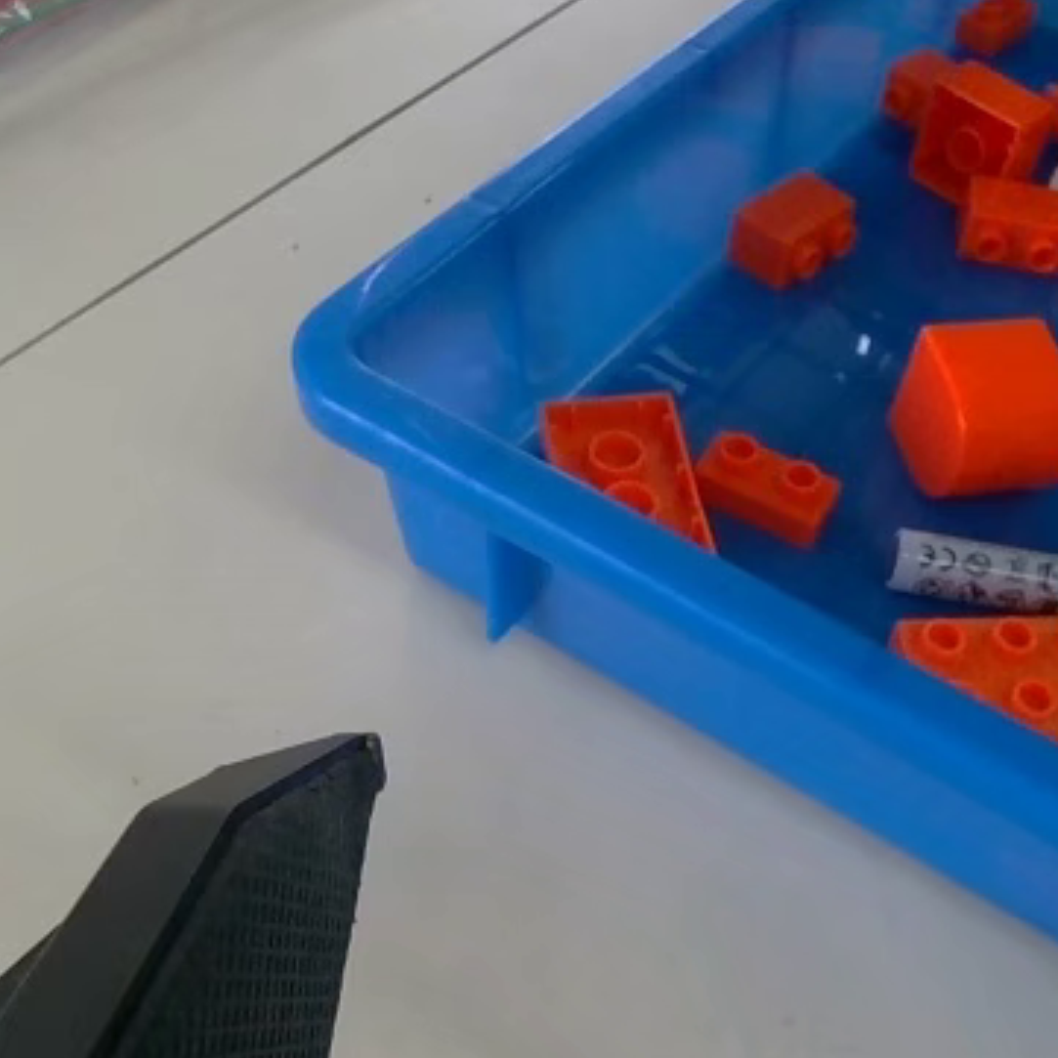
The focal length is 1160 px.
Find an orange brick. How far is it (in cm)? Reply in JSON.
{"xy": [754, 485], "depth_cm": 25.0}
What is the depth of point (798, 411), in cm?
27.8
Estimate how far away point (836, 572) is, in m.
0.25
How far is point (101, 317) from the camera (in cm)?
28.0
